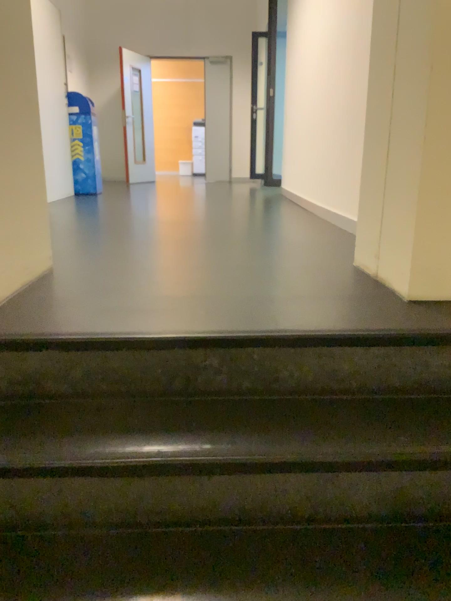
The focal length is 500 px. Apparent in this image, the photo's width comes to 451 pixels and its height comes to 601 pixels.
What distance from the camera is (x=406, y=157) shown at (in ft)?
5.04

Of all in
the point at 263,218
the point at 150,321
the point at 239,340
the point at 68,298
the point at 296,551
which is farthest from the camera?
the point at 263,218

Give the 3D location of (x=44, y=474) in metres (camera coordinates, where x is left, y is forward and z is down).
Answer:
(0.37, 1.03, 0.37)

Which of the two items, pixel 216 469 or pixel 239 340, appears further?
pixel 239 340

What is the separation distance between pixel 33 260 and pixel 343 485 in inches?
48.6

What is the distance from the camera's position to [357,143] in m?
2.79

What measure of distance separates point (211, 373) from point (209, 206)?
2.98 metres

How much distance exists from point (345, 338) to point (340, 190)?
2.07m

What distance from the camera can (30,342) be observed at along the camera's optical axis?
1.24m

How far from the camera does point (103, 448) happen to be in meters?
1.06

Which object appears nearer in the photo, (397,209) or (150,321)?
(150,321)

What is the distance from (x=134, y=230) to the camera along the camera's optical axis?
2930 mm

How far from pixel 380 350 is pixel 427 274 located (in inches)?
13.9

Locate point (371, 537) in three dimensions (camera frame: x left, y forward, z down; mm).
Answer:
(-304, 1045, 505)

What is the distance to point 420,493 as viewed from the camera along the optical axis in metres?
1.07

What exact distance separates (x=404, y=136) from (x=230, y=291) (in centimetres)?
73

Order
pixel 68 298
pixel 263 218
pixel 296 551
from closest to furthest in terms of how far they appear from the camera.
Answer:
pixel 296 551 → pixel 68 298 → pixel 263 218

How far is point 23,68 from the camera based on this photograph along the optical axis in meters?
1.54

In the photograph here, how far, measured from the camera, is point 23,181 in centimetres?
164

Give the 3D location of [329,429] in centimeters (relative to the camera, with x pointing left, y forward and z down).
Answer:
(-24, 115, 31)

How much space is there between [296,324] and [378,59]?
1050mm

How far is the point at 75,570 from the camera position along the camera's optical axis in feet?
3.16

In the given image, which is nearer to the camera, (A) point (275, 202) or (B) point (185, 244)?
(B) point (185, 244)
